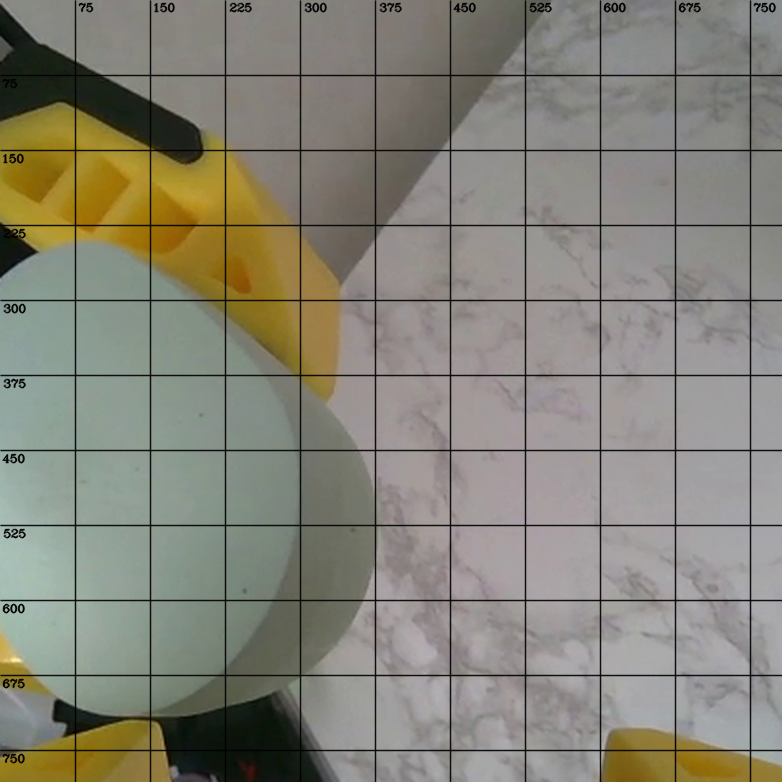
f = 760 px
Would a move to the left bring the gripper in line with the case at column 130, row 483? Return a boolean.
true
